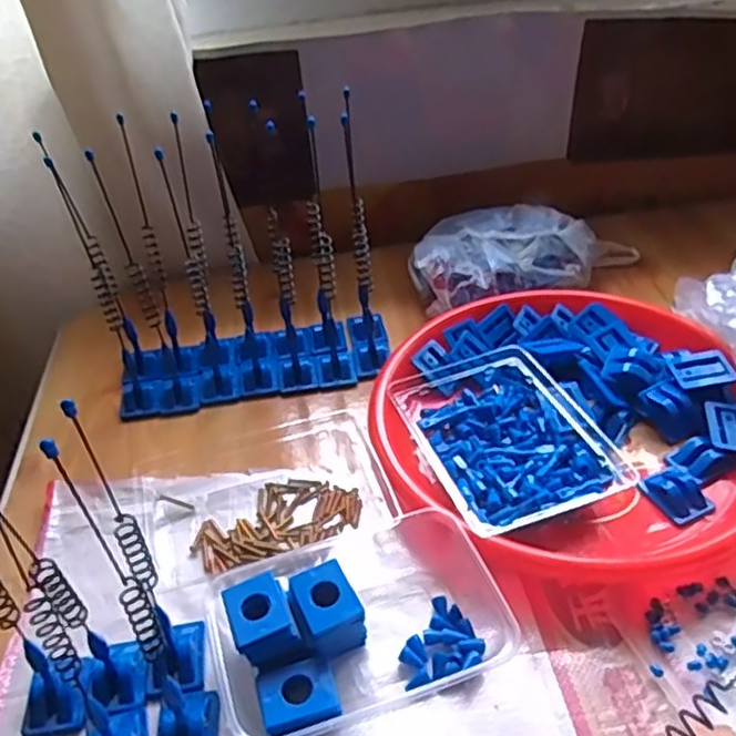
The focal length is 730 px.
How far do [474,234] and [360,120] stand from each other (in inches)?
6.86

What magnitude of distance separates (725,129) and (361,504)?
0.608 m

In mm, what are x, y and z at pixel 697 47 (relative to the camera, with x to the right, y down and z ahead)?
(333, -325, 738)

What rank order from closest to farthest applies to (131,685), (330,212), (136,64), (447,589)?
(131,685) < (447,589) < (136,64) < (330,212)

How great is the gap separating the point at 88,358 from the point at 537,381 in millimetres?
407

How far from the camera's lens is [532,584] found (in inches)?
18.63

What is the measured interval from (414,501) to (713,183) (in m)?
0.598

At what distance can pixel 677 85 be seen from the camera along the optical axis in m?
0.773

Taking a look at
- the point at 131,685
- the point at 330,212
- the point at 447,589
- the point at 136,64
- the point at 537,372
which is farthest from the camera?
the point at 330,212

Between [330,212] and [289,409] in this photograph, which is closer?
[289,409]

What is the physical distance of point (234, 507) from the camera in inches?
21.42

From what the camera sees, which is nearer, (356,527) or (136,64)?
(356,527)

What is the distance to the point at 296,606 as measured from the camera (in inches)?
16.91

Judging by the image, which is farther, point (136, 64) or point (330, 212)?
point (330, 212)

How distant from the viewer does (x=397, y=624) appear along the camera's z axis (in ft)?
1.517

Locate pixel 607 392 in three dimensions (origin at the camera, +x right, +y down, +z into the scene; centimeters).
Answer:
(19.1, 2.0, 57.9)

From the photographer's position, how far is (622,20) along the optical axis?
0.726 m

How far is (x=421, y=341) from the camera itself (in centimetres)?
63.5

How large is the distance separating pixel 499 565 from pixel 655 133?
22.32 inches

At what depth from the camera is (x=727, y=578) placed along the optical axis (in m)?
0.460

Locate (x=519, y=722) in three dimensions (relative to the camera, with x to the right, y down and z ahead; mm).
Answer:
(84, 197, 405)

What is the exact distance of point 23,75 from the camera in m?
0.677

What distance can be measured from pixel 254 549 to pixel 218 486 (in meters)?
0.071
